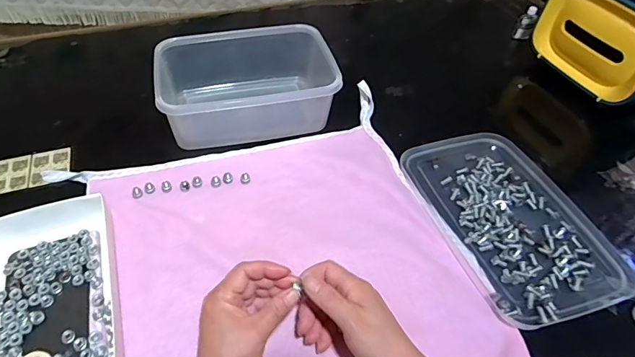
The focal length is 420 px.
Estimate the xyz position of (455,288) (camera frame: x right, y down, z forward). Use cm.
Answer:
(13.8, 11.1, 46.2)

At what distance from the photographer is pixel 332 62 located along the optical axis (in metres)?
0.56

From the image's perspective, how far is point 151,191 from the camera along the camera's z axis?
19.63 inches

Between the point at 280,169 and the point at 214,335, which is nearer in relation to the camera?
the point at 214,335

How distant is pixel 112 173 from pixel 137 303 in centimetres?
18.0

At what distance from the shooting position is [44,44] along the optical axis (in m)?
0.68

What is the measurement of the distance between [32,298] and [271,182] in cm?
28.7

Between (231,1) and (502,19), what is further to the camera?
(231,1)

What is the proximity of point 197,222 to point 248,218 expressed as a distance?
0.06 metres

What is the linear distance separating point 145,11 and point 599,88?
109.4 centimetres

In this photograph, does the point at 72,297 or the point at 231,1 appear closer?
the point at 72,297

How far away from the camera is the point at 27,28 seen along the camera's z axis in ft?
3.58

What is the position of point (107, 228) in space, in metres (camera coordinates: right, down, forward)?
(-0.243, 0.058, 0.459)

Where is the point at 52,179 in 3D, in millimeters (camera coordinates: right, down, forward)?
(-342, 3, 499)

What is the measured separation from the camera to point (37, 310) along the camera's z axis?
0.40 m

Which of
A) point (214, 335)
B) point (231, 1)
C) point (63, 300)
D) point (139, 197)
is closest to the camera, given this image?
point (214, 335)

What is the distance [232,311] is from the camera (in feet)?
1.17

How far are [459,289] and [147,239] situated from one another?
1.108 feet

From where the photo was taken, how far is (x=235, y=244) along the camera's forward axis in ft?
1.54

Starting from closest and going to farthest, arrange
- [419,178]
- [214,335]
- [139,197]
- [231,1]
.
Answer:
1. [214,335]
2. [139,197]
3. [419,178]
4. [231,1]

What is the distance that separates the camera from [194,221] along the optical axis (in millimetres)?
480

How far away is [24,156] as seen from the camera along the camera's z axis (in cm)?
51.9

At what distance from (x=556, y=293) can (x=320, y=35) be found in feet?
1.36
